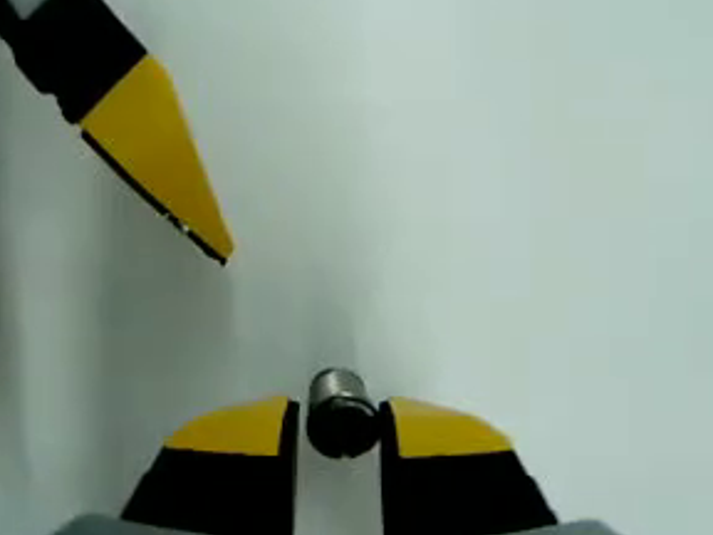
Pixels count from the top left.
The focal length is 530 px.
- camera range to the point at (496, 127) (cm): 17.4
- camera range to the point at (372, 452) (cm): 15.8
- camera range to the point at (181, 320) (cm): 15.7
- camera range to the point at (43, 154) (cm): 15.8
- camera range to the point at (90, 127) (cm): 9.1
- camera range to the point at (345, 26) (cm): 17.3
